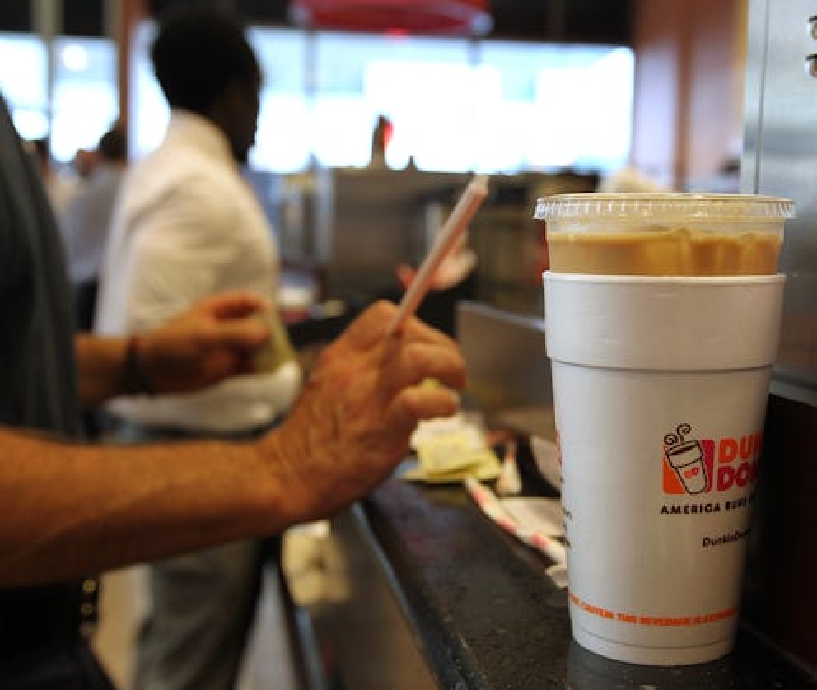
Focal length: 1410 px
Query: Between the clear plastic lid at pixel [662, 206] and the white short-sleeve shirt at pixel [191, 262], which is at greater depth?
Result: It would be the white short-sleeve shirt.
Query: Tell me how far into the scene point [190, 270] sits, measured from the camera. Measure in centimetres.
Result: The camera is 192.7 centimetres from point [190, 270].
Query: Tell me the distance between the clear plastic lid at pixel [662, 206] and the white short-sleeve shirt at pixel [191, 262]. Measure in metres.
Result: Around 1.332 metres, point to point.
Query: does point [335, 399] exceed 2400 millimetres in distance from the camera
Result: No.
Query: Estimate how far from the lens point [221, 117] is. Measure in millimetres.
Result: It's roughly 2145 millimetres from the lens.
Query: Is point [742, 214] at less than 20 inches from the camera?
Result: No.
